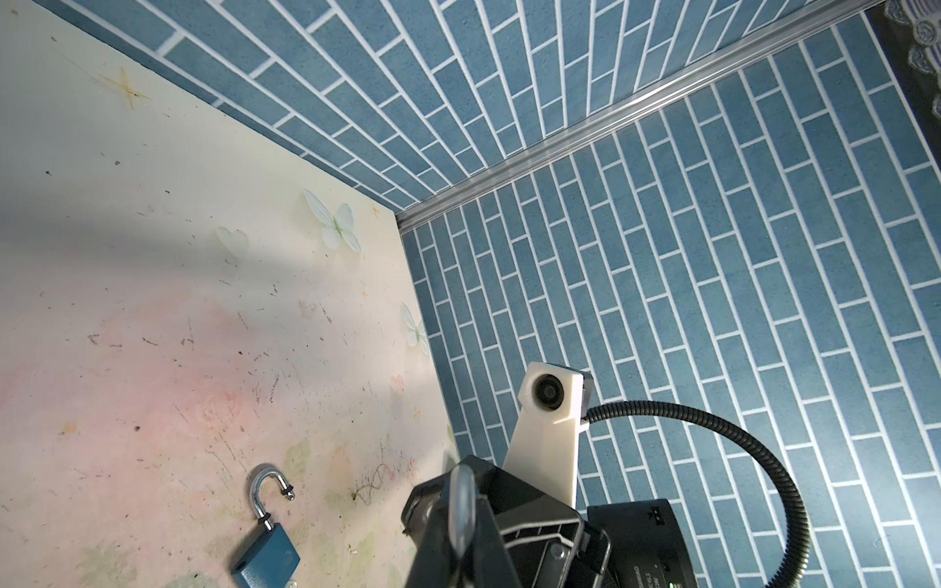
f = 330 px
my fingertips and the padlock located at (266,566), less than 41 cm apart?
Yes
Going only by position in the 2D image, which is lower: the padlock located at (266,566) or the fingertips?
The padlock located at (266,566)
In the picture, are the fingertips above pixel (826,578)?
Yes
